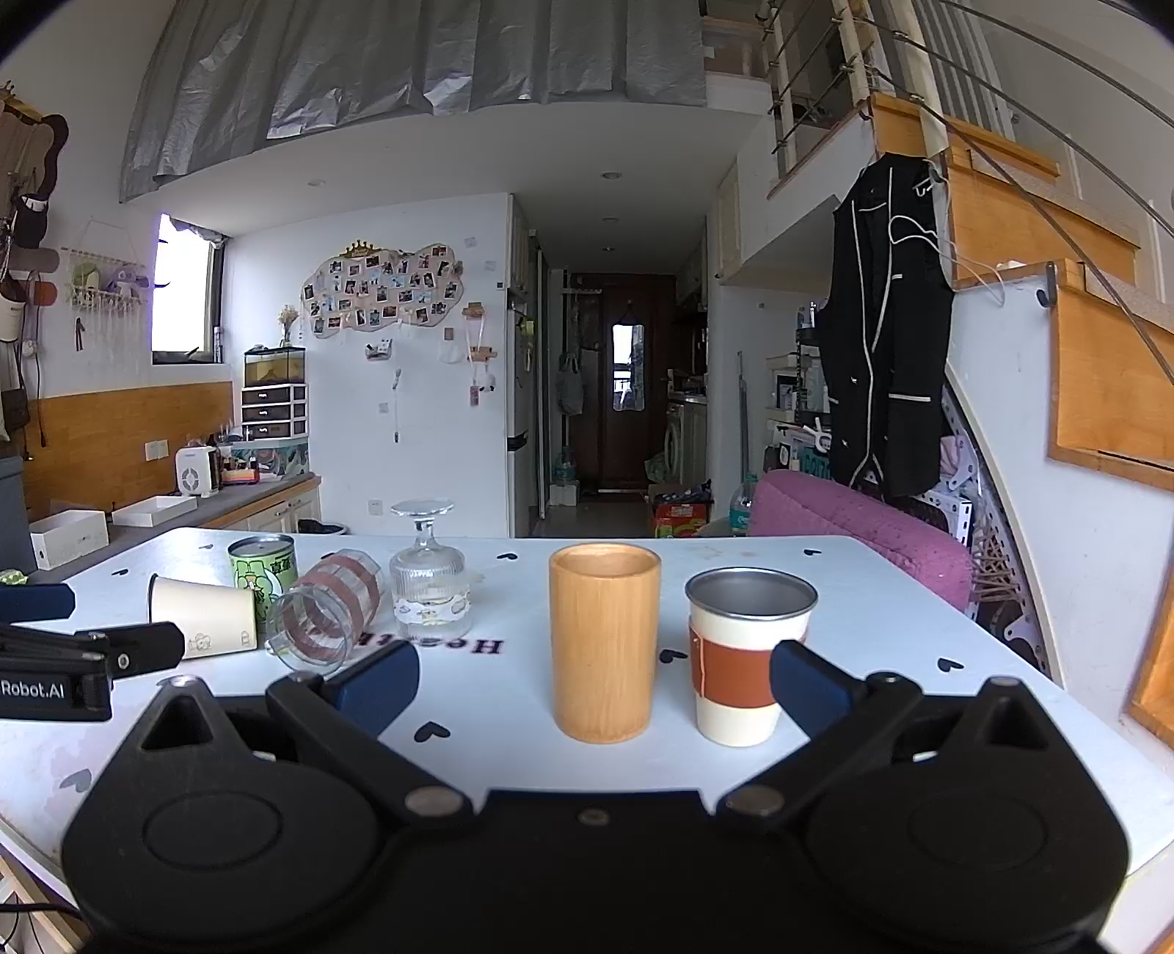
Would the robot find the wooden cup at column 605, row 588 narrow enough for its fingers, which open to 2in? No.
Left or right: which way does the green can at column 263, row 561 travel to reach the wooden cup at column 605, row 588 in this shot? Right.
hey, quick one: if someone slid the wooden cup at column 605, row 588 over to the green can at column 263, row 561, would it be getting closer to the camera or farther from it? Farther.
